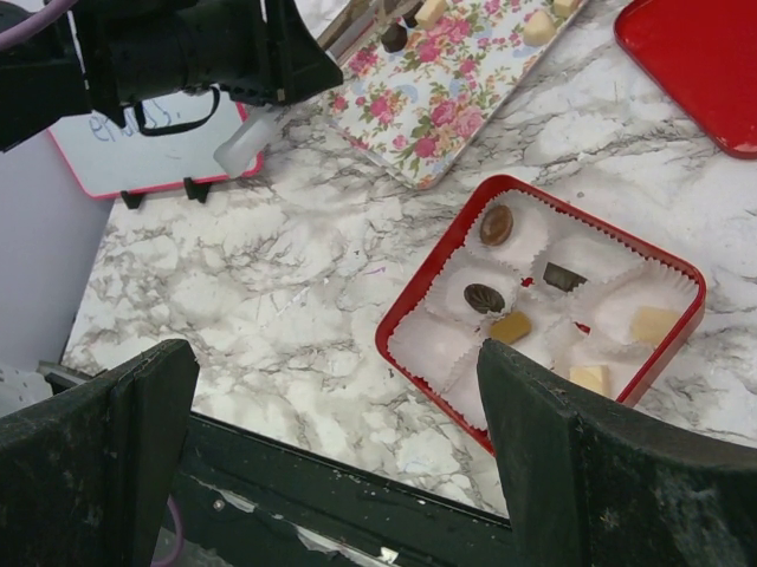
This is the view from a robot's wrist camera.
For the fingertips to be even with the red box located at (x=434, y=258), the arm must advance 0.221 meters.
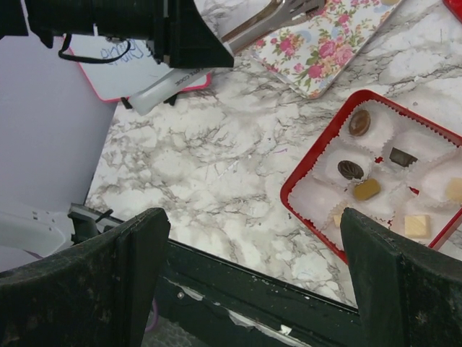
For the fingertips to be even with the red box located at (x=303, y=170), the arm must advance 0.201 meters.
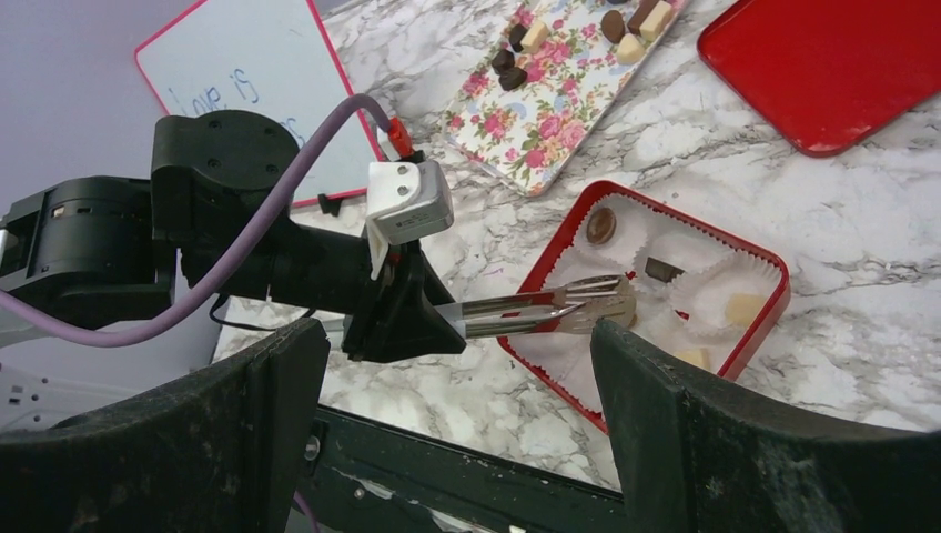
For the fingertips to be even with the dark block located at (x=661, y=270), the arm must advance 0.188 meters.
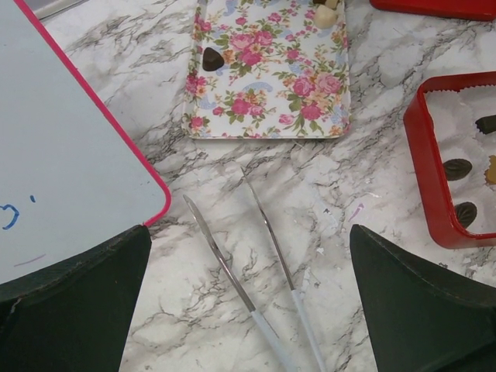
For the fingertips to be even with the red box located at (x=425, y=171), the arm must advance 0.170 meters.
